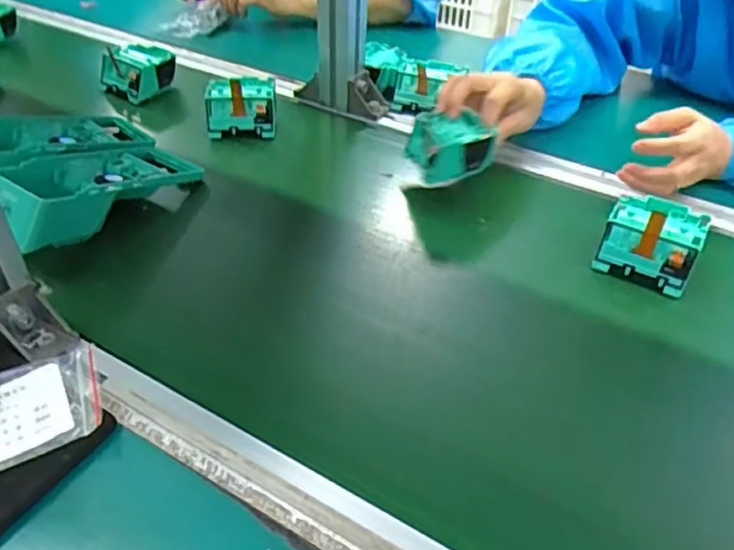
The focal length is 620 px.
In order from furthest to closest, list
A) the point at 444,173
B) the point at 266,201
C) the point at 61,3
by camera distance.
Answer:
the point at 61,3 → the point at 266,201 → the point at 444,173

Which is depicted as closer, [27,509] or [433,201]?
[27,509]

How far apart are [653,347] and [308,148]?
0.428m

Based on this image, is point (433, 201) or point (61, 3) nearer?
point (433, 201)

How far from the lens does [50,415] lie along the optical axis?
38.8 cm

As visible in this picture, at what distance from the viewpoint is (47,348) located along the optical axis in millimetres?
451

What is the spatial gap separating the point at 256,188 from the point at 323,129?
0.154 meters

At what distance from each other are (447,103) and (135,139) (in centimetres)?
34.0

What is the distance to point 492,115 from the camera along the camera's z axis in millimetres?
590

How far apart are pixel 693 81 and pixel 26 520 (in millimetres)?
835

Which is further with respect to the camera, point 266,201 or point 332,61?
point 332,61

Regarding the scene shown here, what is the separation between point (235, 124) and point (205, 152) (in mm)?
45

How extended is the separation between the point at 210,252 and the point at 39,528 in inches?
10.87

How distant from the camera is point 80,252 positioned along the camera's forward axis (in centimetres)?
52.2

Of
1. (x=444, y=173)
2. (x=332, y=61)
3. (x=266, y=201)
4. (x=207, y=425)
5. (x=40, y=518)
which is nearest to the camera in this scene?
(x=40, y=518)

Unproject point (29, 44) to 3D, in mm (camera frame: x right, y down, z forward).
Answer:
(-560, -384, 1033)

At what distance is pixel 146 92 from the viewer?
2.518 ft

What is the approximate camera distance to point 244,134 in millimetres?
697

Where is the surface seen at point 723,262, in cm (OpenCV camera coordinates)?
(31.0, -1.1, 54.0)

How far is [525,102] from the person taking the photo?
61.8 centimetres

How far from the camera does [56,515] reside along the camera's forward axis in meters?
0.345

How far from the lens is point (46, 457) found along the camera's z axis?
36.5 cm

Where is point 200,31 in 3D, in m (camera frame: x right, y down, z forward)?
(-0.246, -0.360, 0.918)
